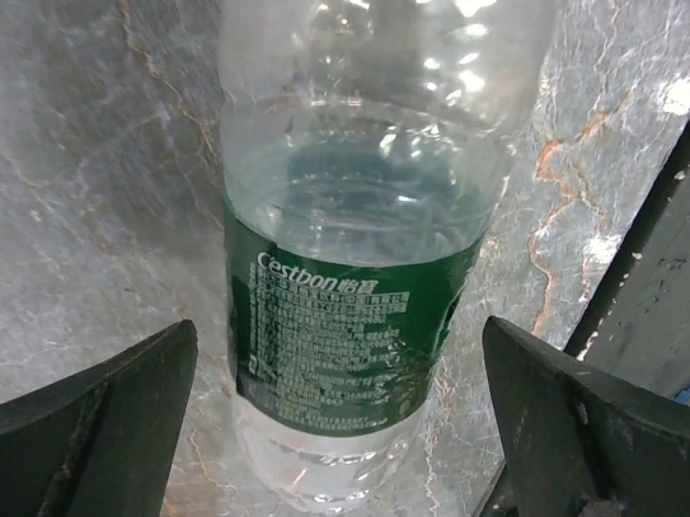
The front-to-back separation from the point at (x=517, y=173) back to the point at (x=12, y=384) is 0.05 meters.
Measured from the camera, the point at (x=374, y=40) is 0.11 meters away.
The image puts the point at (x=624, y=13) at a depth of 0.13 meters.
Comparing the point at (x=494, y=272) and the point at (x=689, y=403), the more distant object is the point at (x=689, y=403).
